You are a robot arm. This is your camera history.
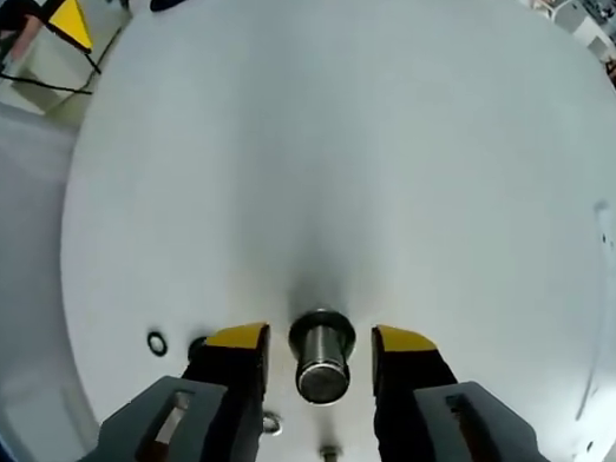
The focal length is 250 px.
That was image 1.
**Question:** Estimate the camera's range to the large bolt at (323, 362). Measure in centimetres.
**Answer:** approximately 7.7 cm

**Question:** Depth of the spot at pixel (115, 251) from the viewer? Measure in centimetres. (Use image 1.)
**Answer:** approximately 15.2 cm

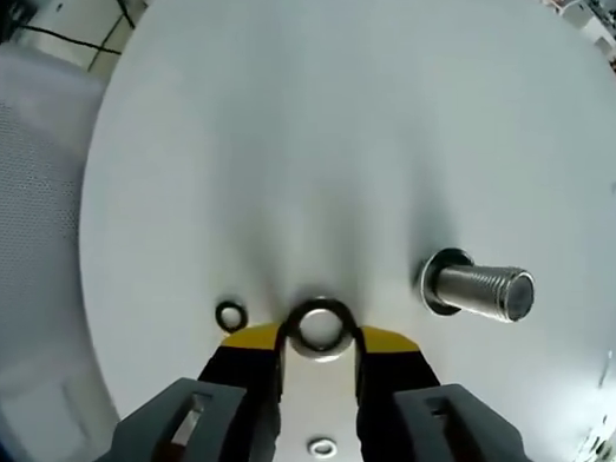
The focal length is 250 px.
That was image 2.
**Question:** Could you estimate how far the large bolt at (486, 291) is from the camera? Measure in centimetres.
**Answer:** approximately 6.5 cm

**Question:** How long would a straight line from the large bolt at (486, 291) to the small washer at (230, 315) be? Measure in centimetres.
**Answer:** approximately 11.5 cm

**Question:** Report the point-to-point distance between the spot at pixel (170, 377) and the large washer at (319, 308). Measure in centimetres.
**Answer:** approximately 10.5 cm

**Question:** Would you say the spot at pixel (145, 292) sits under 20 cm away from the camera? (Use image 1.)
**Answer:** yes

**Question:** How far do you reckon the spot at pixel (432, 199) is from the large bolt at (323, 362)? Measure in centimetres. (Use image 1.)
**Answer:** approximately 12.1 cm

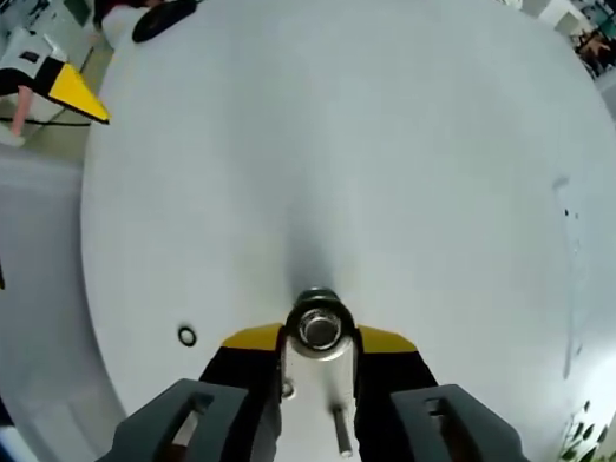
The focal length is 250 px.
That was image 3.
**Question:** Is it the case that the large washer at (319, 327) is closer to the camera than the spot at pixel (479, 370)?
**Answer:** yes

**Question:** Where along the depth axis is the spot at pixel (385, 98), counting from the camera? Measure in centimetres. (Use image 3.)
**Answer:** approximately 20.8 cm

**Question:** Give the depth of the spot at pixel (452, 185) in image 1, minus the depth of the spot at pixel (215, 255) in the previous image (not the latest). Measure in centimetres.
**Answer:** 2.3 cm

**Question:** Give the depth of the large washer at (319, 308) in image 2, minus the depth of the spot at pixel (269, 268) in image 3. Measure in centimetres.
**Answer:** -7.1 cm

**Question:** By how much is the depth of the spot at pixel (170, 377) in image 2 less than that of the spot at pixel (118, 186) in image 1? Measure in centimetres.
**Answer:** 4.1 cm

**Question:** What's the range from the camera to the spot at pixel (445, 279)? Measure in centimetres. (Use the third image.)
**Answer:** approximately 18.6 cm

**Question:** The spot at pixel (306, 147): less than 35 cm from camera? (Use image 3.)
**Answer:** yes

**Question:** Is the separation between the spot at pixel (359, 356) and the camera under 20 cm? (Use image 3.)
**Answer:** yes

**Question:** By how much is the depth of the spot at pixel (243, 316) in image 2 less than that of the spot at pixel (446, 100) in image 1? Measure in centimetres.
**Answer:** 3.7 cm

